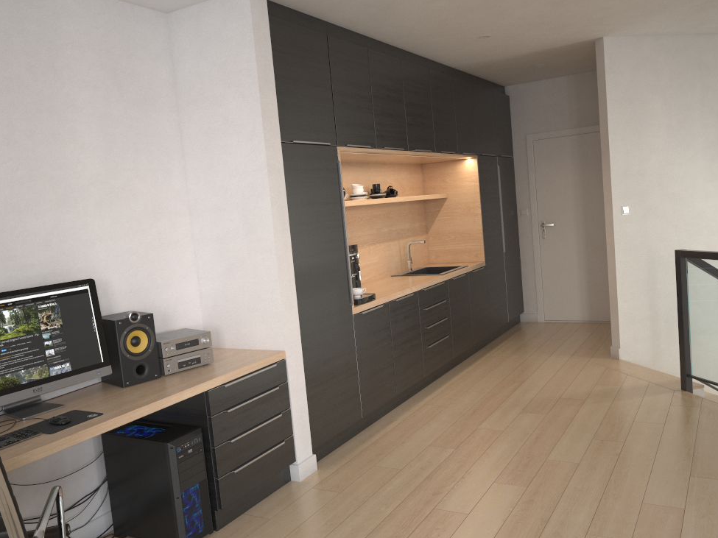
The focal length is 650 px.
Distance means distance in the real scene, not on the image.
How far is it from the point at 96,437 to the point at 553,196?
18.3 ft

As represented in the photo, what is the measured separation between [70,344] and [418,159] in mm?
3680

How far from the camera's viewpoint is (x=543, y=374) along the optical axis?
17.5 feet

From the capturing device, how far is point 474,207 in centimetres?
647

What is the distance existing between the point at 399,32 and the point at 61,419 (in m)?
3.38

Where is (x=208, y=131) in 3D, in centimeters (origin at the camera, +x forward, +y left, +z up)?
(369, 85, 78)

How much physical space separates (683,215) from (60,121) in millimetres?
4959

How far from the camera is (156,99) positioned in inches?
143

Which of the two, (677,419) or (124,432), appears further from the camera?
(677,419)

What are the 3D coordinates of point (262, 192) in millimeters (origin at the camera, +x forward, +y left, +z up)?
(3552, 525, 417)

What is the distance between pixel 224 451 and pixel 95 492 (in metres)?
0.68

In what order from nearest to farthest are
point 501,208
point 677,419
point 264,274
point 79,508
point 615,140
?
1. point 79,508
2. point 264,274
3. point 677,419
4. point 615,140
5. point 501,208

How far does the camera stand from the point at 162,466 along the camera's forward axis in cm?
296

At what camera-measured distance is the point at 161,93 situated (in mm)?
3678

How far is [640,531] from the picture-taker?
111 inches

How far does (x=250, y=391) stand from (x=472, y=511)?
1.25 metres

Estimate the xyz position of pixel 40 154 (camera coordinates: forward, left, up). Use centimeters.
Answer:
(302, 148, 53)

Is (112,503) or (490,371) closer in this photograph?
(112,503)

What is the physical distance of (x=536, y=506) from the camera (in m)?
3.13

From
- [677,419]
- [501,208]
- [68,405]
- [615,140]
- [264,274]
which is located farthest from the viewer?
[501,208]

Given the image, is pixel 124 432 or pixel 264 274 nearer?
pixel 124 432

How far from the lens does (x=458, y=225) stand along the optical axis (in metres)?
6.57

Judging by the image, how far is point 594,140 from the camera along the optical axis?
6.99 m
